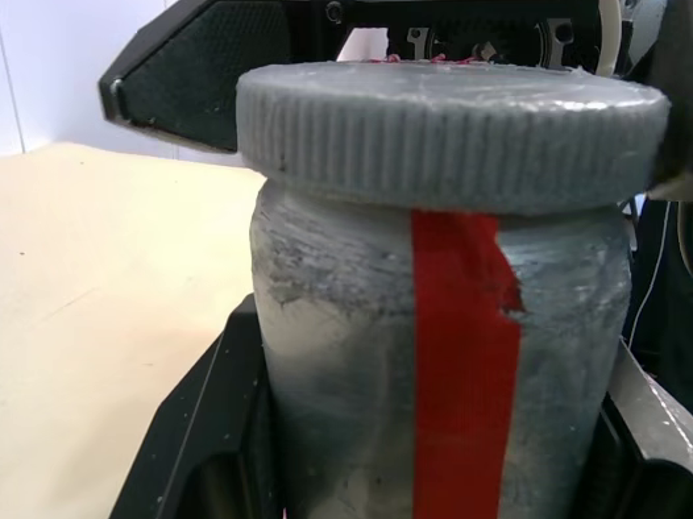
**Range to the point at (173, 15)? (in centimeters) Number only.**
9.1

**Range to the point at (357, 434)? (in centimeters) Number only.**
6.0

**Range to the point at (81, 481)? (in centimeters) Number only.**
23.1

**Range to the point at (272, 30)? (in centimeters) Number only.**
10.7

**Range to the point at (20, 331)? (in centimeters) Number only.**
33.9

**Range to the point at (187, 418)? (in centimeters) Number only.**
6.2

